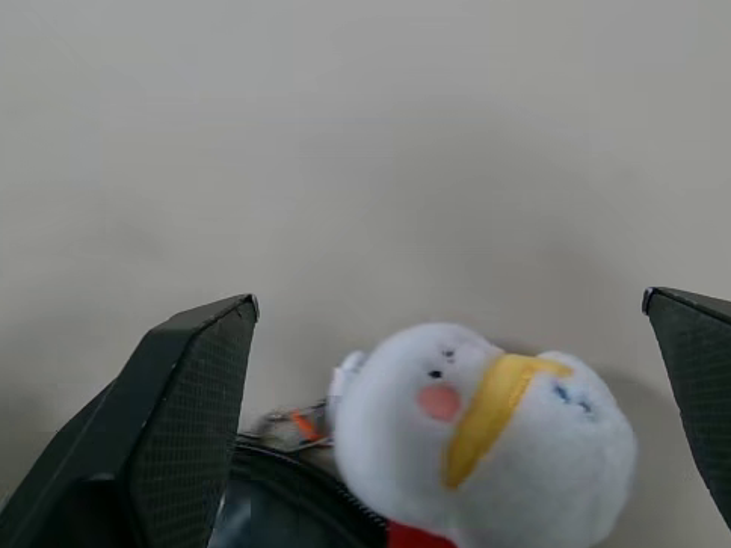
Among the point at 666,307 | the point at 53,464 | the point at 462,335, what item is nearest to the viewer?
the point at 53,464

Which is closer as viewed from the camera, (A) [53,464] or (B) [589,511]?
(A) [53,464]

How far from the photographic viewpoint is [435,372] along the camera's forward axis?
14.0 cm

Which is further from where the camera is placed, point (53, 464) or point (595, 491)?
point (595, 491)

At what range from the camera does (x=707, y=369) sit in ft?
0.277

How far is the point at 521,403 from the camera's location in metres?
0.128

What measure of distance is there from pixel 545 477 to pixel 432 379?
1.26 inches

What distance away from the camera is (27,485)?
6.1cm

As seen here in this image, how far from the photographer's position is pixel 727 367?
0.259 ft

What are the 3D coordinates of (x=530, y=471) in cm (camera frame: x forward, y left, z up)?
(12.4, -3.5, -4.1)

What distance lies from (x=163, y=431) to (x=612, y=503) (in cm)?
10.1

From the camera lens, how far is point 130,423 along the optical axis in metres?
0.065

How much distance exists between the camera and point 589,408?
5.04 inches

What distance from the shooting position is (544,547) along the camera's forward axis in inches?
4.94

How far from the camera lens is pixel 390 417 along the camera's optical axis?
0.136 meters

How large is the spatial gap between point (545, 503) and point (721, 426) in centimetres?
5.2

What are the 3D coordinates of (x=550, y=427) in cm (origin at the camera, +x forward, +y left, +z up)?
(12.5, -3.9, -3.2)

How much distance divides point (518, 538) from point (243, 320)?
0.074 m

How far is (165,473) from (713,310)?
0.076 m

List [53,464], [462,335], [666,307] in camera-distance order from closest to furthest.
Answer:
[53,464], [666,307], [462,335]

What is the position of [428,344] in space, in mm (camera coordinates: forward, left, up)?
(146, -15, -17)

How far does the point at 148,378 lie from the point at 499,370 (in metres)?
0.088
